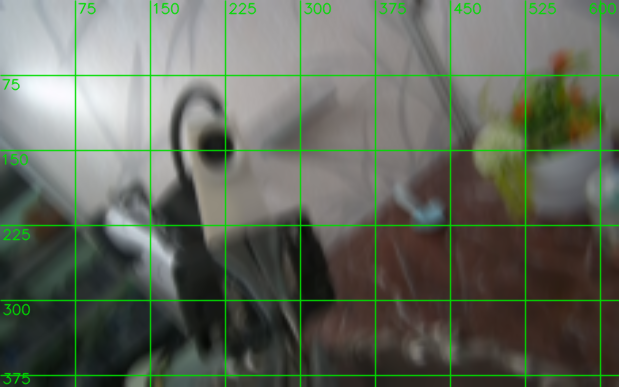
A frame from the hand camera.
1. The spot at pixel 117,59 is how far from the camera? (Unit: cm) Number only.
63.0
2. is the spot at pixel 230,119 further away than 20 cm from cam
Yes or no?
No.
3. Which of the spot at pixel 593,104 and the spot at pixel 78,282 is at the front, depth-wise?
spot at pixel 593,104
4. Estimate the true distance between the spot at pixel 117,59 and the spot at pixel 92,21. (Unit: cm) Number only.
8.9
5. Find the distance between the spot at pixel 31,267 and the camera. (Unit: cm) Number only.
166.7
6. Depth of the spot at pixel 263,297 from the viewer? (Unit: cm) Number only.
10.7
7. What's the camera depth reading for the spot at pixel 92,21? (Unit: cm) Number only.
60.5
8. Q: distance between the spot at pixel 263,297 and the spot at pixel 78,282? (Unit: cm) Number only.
238.2
